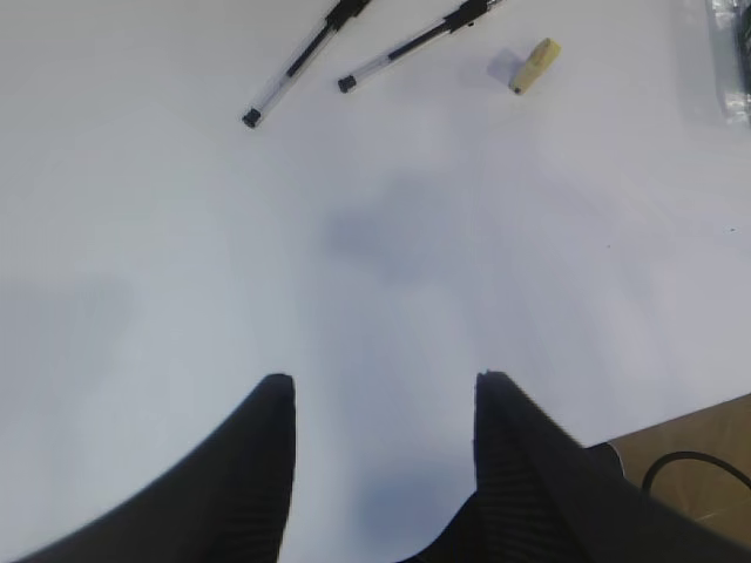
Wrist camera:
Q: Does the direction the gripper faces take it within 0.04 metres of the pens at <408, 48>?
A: no
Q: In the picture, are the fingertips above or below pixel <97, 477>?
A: above
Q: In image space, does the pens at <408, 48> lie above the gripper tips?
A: yes
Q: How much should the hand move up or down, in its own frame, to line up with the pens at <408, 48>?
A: up by 6.7 centimetres
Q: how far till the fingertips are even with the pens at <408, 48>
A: 29.2 centimetres
